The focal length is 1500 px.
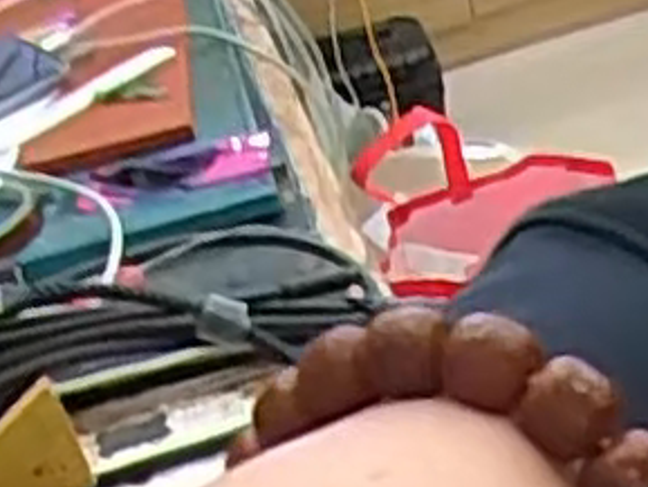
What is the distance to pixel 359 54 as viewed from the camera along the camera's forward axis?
237.3 cm

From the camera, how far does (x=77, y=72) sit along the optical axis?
32.86 inches

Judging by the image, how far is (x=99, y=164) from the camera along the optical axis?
0.725 m

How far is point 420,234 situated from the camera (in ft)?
5.340

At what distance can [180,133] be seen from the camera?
2.434ft

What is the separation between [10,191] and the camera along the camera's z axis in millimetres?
704

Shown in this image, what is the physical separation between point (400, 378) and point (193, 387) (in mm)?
378

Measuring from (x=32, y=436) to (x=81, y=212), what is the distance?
0.800ft

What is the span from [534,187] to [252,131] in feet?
3.025

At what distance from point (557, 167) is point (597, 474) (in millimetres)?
1494

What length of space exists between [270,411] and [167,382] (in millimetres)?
363

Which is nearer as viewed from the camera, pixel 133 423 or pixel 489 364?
pixel 489 364

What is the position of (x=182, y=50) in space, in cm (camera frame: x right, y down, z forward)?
(-7.6, -10.4, 82.8)

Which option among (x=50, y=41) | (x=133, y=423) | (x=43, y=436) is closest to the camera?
(x=43, y=436)

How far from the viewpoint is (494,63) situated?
2.871 metres

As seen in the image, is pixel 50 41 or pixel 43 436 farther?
pixel 50 41

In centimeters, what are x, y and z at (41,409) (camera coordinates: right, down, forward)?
(-8.1, 4.8, 44.0)

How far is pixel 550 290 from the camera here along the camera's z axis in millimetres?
226

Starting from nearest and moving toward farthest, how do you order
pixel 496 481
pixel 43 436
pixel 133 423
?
pixel 496 481 → pixel 43 436 → pixel 133 423

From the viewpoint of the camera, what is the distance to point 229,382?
555mm

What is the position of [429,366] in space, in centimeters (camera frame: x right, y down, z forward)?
(1.3, 1.5, 18.4)
